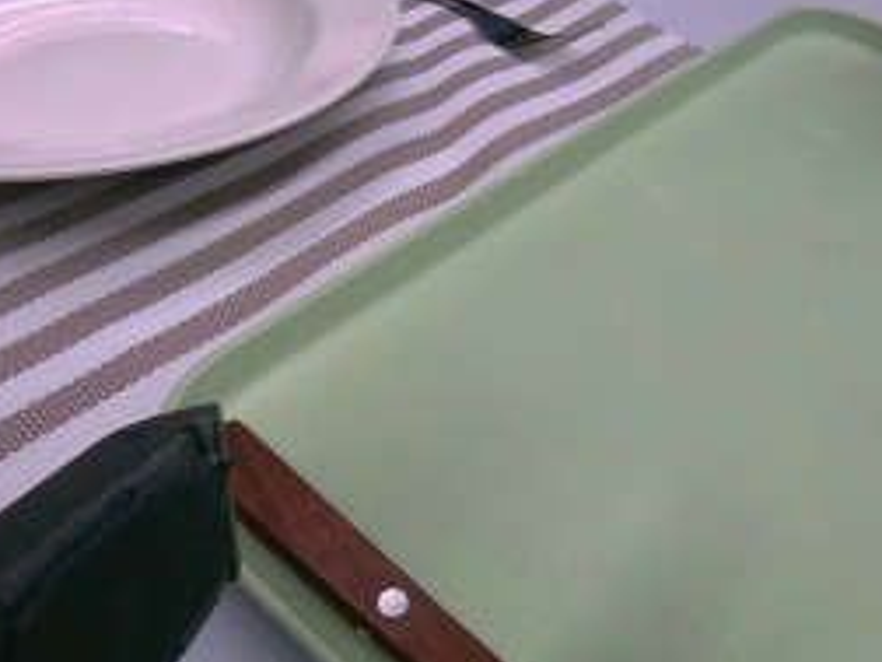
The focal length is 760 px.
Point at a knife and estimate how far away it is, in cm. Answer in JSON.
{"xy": [285, 513], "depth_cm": 17.2}
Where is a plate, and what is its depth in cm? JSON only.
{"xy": [19, 71], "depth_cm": 27.5}
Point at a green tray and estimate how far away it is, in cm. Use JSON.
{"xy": [642, 401], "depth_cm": 21.5}
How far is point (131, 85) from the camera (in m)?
0.28
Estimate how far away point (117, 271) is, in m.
0.23
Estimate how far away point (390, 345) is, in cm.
21.7
